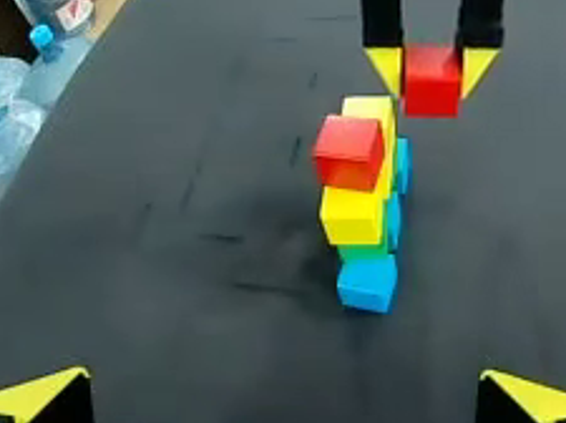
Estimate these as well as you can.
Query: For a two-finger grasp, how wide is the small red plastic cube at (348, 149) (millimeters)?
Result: 36
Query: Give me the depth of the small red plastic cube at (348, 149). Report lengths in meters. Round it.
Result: 0.27
